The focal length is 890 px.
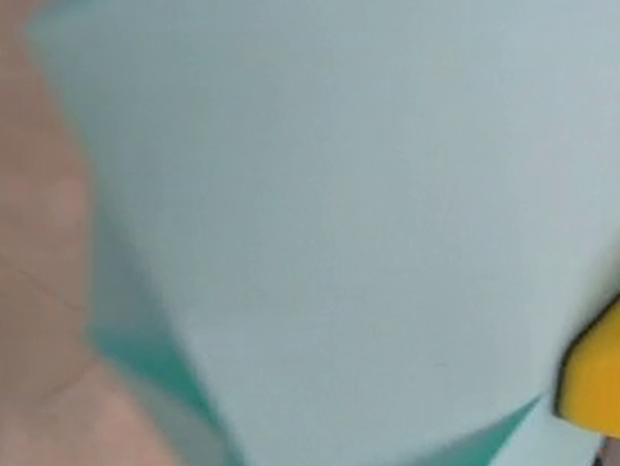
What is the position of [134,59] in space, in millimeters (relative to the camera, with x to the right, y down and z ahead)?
(-18, -17, 89)

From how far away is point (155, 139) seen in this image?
9.3cm

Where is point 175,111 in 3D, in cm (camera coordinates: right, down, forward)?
(-1.4, -1.3, 9.3)

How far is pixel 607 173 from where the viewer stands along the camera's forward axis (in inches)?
5.70

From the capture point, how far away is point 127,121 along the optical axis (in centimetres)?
9.1

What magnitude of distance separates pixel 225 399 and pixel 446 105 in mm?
46

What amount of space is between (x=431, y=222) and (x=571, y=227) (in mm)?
34

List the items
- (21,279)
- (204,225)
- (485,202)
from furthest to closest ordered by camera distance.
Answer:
(21,279) > (485,202) > (204,225)

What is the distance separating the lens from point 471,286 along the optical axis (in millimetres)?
131

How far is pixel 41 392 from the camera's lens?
22.3 cm

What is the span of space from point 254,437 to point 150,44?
0.178 ft

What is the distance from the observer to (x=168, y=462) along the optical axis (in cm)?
25.9

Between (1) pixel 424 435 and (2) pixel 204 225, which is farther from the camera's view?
(1) pixel 424 435

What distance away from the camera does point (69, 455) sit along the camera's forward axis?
227mm

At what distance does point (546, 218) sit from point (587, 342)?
0.033 metres

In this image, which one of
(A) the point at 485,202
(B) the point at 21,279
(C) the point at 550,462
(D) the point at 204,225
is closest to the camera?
(D) the point at 204,225

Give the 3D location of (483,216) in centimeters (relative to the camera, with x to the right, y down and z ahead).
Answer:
(2.3, -0.2, 12.6)

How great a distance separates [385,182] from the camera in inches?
4.42

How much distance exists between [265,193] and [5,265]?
137 mm

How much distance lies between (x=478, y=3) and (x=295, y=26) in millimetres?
27

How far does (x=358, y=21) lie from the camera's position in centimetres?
10.1

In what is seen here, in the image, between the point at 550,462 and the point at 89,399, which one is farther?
the point at 89,399

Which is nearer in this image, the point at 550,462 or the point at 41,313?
the point at 550,462
